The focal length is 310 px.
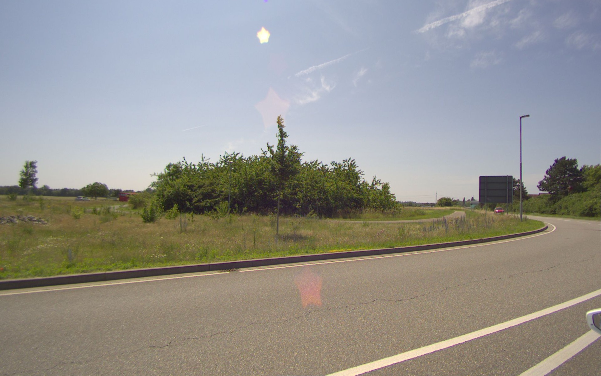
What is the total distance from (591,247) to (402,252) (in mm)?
6805

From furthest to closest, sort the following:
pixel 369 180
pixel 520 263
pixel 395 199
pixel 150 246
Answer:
pixel 369 180, pixel 395 199, pixel 150 246, pixel 520 263

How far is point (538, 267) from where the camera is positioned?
6.98 meters

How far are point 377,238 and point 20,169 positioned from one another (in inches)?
2065

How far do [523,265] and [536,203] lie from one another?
88.7 metres

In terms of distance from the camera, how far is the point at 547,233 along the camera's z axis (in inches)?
589

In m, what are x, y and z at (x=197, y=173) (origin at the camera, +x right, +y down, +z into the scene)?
(-14.33, -2.15, 41.77)

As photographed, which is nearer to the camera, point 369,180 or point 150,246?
point 150,246

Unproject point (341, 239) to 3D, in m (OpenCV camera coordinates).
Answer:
(1.47, 1.82, 11.90)

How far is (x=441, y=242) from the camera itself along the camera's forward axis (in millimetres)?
11069

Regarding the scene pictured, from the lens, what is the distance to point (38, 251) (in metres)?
7.64

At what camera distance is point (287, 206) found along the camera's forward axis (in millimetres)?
35370

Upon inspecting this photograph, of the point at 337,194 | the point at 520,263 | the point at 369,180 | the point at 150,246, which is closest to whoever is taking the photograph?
the point at 520,263

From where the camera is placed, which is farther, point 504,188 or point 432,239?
point 504,188

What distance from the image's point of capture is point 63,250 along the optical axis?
7.63 meters

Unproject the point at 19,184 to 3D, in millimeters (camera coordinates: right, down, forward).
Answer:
(-39538, -739, 43042)

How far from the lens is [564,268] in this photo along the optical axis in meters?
6.83

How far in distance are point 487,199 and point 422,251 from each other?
105 feet

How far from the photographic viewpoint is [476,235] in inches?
498

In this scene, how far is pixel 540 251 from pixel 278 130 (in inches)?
435

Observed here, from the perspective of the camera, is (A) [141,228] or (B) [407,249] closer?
(B) [407,249]

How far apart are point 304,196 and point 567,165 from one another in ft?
228

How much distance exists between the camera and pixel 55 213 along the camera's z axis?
19168 mm
